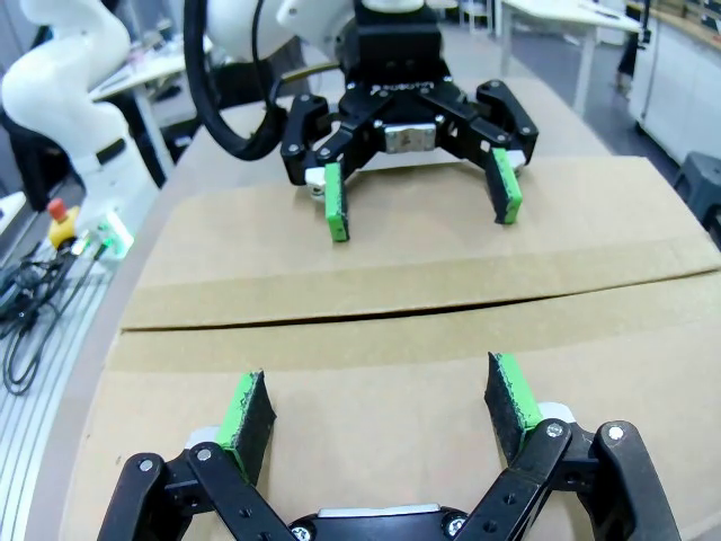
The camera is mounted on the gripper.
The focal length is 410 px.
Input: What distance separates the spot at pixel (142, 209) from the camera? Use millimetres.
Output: 615 mm
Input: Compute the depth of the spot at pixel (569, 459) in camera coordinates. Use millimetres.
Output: 84 mm
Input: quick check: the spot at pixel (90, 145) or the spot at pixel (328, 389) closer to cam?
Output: the spot at pixel (328, 389)
